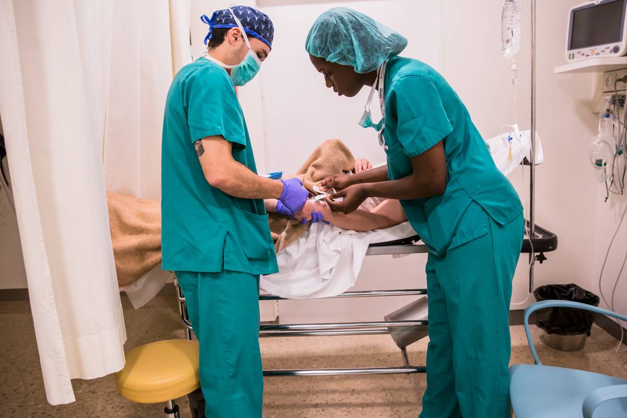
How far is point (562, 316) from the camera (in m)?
2.285
